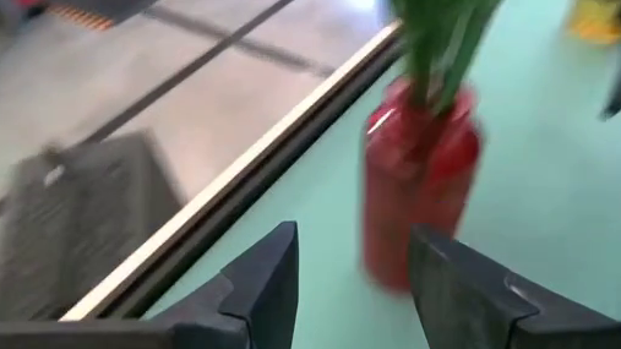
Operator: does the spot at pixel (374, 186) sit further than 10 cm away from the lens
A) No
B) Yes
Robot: B
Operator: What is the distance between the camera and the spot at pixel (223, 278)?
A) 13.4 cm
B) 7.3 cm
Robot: B
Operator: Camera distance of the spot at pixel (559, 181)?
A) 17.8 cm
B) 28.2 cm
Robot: B
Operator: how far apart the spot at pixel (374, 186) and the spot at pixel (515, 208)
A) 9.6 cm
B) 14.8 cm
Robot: B
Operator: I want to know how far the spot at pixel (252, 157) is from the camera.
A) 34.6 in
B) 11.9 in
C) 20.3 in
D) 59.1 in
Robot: B
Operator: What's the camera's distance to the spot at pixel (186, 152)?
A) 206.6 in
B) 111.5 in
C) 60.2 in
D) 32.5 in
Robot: C
